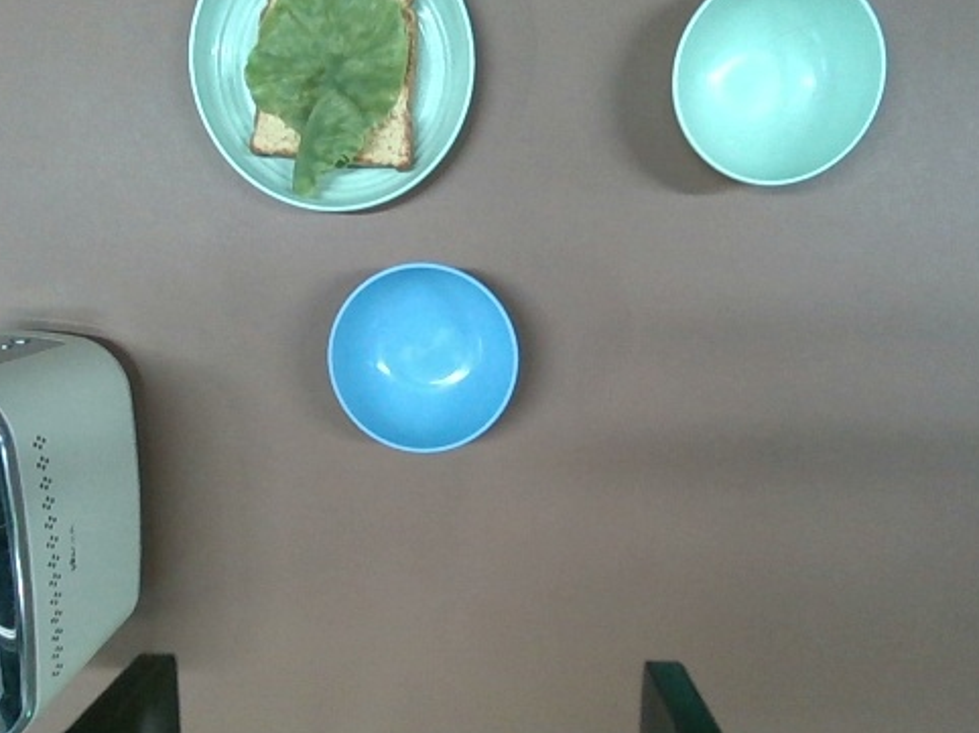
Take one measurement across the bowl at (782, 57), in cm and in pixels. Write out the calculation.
True span: about 13.4 cm
Opposite edges: (673, 73), (884, 73)
Span in the image = 884 - 673 = 211 px
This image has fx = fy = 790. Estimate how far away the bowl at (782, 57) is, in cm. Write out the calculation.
Depth = focal length * true span / span in the image = 790 * 13.4 / 211 = 50.2 cm
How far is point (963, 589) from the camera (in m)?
0.629
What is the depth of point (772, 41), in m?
0.532
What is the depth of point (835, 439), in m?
0.606
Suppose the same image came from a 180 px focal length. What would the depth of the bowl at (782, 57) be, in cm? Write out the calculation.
Depth = focal length * true span / span in the image = 180 * 13.4 / 211 = 11.4 cm
